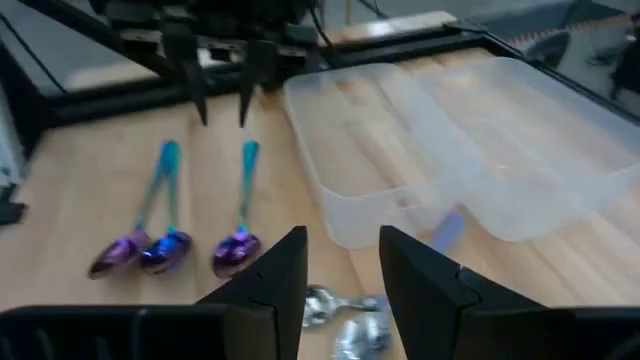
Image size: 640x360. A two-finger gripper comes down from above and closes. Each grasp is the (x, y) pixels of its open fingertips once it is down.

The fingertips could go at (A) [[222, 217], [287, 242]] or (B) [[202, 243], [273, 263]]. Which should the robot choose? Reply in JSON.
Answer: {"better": "B", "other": "slips"}

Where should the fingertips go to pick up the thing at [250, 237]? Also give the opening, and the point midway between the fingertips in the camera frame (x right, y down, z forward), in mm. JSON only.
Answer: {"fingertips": [[213, 244], [259, 264]], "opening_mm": 52, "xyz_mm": [-76, 68, 303]}

